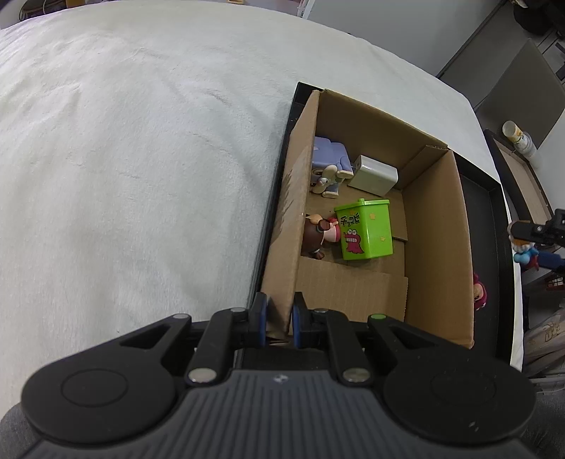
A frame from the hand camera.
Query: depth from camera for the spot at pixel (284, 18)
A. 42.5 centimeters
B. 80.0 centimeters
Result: A
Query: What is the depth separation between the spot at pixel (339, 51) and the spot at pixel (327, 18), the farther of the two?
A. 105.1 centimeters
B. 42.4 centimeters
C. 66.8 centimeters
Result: C
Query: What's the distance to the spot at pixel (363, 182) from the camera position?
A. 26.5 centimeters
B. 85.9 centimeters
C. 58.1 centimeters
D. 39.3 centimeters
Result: A
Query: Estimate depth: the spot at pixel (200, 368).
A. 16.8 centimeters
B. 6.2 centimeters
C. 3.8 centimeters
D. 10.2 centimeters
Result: B
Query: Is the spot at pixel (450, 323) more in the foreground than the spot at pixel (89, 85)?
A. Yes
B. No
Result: A
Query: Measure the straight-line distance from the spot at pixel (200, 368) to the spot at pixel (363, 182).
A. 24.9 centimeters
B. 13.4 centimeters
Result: A
